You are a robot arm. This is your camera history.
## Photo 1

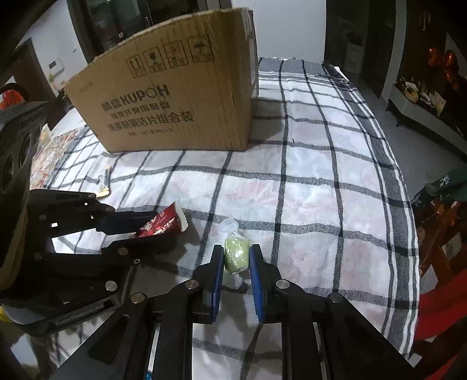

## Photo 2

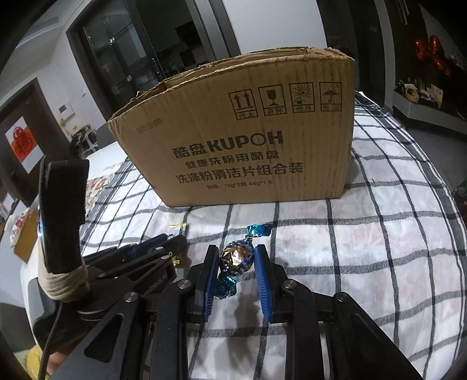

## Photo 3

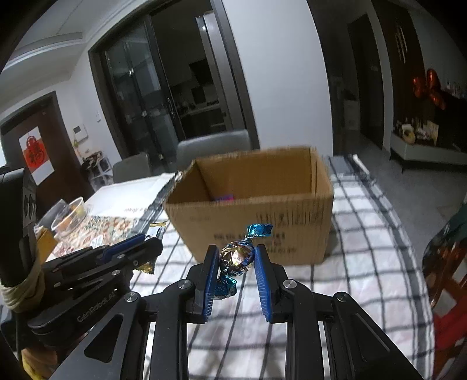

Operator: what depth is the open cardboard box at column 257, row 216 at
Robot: 219 mm
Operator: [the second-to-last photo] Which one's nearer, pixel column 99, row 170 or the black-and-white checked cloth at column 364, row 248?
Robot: the black-and-white checked cloth at column 364, row 248
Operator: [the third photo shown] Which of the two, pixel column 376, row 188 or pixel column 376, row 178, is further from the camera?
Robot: pixel column 376, row 178
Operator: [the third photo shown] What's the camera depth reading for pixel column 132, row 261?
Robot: 119 mm
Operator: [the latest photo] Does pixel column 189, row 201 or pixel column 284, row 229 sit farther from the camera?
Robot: pixel column 189, row 201
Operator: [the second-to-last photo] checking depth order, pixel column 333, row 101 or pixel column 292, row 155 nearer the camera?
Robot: pixel column 333, row 101
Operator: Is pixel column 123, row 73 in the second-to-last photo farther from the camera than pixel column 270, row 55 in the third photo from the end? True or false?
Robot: true
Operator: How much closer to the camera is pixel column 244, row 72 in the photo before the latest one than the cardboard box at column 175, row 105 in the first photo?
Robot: 52 mm
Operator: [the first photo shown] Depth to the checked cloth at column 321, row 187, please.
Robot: 162 mm
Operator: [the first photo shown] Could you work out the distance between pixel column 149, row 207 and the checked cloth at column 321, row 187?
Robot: 177 mm
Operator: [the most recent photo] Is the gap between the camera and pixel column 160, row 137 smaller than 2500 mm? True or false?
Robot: true
